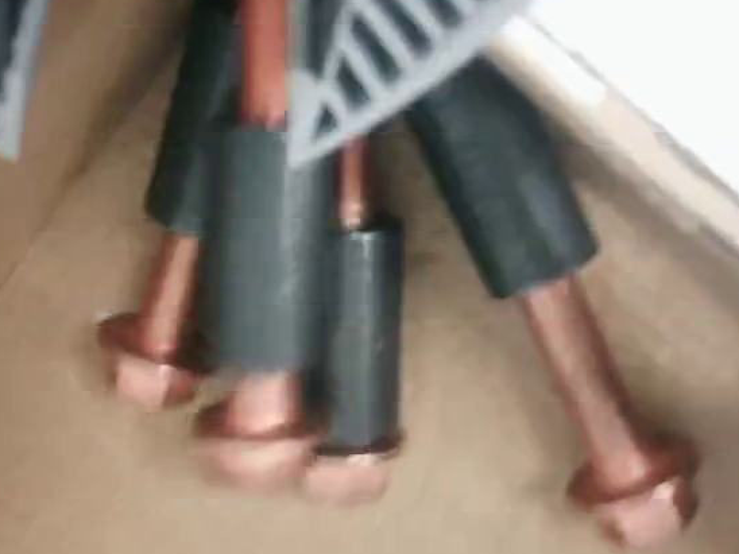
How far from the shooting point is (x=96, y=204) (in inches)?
6.20

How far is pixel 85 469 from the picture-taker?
0.500 ft

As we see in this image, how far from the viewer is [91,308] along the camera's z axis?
0.516 feet

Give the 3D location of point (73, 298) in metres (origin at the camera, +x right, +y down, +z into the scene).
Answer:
(-0.077, 0.006, 0.157)

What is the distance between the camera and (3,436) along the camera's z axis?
15.4 centimetres

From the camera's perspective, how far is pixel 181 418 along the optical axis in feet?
0.506

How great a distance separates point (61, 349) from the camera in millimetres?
157

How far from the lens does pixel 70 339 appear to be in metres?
0.157

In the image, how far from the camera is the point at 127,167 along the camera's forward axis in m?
0.157

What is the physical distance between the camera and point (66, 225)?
0.158m
